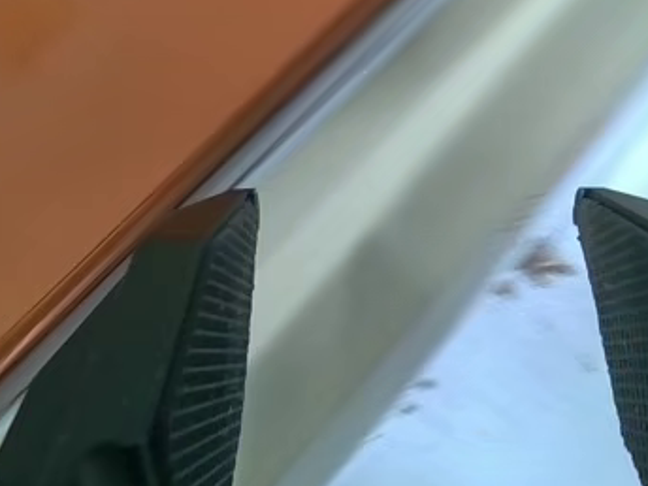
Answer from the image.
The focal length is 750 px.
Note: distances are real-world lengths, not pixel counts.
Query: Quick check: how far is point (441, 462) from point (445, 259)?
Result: Measured point to point, point (441, 462) and point (445, 259) are 4 centimeters apart.
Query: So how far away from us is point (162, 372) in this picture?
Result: Along the camera's viewing axis, point (162, 372) is 6 centimeters out.
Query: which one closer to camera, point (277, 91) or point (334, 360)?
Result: Of point (334, 360) and point (277, 91), the one nearer the lens is point (277, 91).
